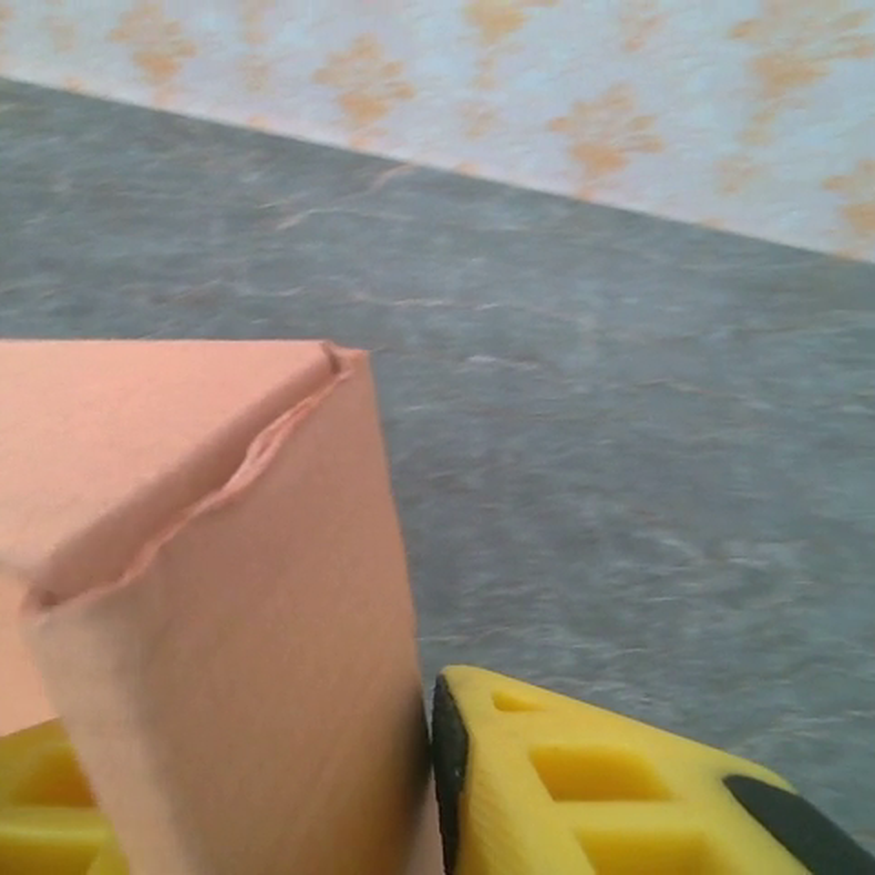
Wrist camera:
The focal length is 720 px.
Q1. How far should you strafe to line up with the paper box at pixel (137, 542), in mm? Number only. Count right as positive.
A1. -15

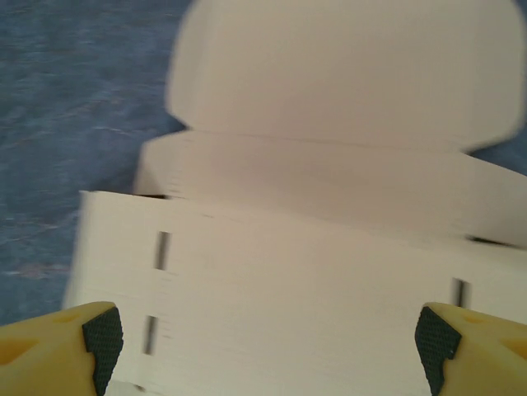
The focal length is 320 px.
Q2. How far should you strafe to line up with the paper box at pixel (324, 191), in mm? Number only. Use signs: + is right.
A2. +31

